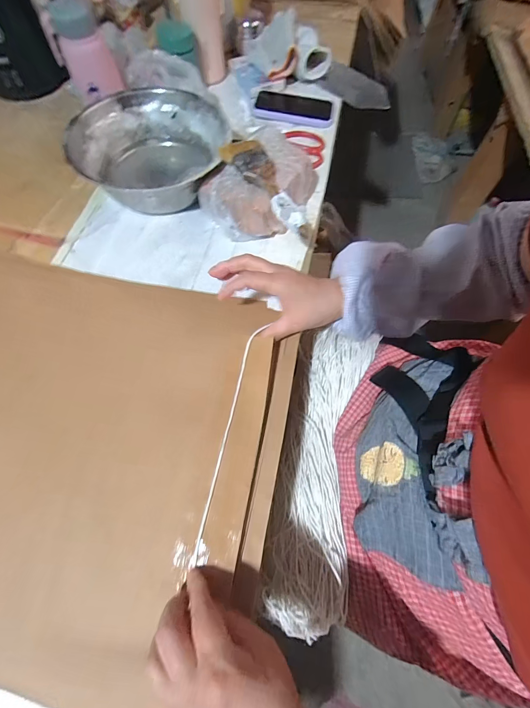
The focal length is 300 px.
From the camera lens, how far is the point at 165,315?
13.56 inches

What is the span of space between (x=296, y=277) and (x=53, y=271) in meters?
0.324

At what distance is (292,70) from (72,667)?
2.977ft

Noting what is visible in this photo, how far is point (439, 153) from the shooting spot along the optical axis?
161.7cm

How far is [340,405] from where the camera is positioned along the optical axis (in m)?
0.421

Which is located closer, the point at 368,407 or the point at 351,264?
the point at 351,264

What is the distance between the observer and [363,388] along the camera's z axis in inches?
16.07

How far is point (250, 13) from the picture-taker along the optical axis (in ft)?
1.950

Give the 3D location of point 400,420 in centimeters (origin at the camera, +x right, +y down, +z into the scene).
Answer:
(14.1, 7.0, 31.1)

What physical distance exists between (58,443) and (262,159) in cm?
42.0

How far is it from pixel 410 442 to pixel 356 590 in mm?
197

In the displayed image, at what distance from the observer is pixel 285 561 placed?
0.354m

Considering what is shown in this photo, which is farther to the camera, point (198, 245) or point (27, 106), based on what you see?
point (27, 106)

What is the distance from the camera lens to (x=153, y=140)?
513 mm

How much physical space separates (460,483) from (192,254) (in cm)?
40.8

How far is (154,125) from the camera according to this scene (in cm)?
50.4

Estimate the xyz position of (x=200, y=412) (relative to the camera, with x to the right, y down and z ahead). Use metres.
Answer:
(-0.069, 0.063, 0.321)

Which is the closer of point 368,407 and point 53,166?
point 368,407

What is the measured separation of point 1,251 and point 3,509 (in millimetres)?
356

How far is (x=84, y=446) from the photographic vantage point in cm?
29.8

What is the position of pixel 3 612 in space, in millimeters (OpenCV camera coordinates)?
(-214, 211, 243)

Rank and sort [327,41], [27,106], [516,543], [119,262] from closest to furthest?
[516,543], [119,262], [27,106], [327,41]

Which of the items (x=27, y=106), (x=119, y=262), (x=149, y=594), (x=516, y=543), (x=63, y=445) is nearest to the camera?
(x=516, y=543)
